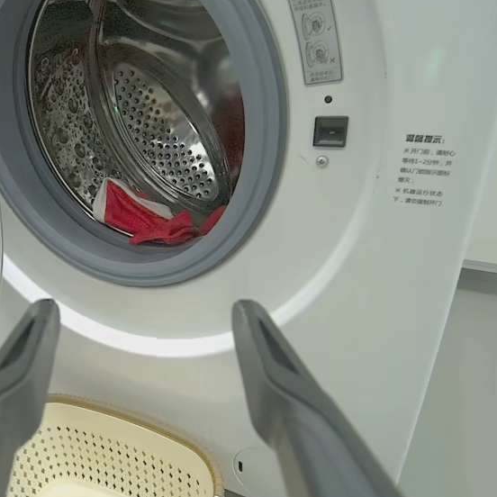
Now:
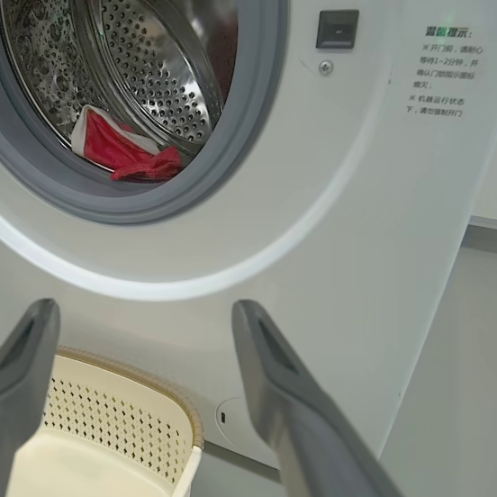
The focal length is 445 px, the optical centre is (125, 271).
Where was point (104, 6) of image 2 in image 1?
[117, 80]
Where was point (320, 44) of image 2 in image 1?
[317, 143]
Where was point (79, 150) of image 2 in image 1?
[100, 217]
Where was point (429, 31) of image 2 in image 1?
[408, 138]
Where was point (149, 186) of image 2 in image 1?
[166, 251]
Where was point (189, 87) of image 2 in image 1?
[196, 150]
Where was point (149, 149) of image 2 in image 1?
[164, 214]
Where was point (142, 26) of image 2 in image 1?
[152, 97]
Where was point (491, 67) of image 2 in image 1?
[462, 166]
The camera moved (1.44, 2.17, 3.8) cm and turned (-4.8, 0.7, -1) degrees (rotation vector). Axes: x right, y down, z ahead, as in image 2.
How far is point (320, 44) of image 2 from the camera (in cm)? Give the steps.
Same point in image 1: (317, 143)
Lens distortion: small
Without the rotation = (317, 143) rotated by (4.8, -0.7, 1) degrees = (318, 106)
Shift in y = 106 - 44 = 62 px
Pixels from centre = 106 - 271 = -165 px
Depth = (focal length * move down - pixels from centre * move ahead) / shift = (445 * 2.17 - (-165) * 3.8) / 62 = (965.65 - (-627)) / 62 = 1592.65 / 62 = 25.7 cm
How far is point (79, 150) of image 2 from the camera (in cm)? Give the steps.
Same point in image 1: (100, 217)
Lens distortion: small
Without the rotation = (100, 217) rotated by (4.8, -0.7, 1) degrees = (95, 178)
Shift in y = 178 - 150 = 28 px
Pixels from centre = 178 - 271 = -93 px
Depth = (focal length * move down - pixels from centre * move ahead) / shift = (445 * 2.17 - (-93) * 3.8) / 28 = (965.65 - (-353.4)) / 28 = 1319.05 / 28 = 47.1 cm
